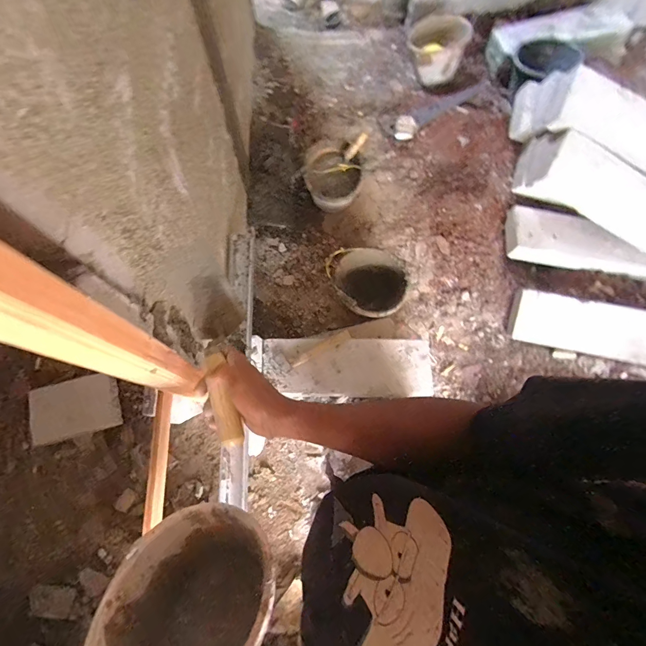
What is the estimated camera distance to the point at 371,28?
1829 millimetres

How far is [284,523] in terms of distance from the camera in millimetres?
1225

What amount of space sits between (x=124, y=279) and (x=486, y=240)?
132.9 centimetres

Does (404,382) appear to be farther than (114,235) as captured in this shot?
Yes

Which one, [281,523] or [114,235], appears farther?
[281,523]

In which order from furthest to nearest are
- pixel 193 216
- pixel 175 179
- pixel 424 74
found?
pixel 424 74 > pixel 193 216 > pixel 175 179

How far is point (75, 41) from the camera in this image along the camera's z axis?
44.0 centimetres

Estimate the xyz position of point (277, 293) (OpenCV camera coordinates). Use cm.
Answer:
(-18.5, -11.8, 144.2)

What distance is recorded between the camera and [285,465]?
4.146 ft

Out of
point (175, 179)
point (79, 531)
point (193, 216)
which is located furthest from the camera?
point (79, 531)

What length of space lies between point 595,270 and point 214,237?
1519 mm

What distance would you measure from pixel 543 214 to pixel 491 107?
1.874ft

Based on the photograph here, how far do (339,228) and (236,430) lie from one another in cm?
121.9

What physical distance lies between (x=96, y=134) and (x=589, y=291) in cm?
163.9

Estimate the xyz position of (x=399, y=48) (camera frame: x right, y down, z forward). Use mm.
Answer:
(383, -1378, 1782)

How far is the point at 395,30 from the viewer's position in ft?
5.831

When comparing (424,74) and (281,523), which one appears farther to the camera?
(424,74)

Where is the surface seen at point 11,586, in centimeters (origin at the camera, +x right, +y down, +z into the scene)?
(-101.2, 85.3, 115.1)

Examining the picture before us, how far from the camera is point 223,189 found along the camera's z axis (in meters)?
1.156

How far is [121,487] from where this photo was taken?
1.239 meters

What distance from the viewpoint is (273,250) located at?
149.9 centimetres

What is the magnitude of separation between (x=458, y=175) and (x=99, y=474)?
1.807 metres

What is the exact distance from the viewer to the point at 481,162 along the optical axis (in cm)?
147.0
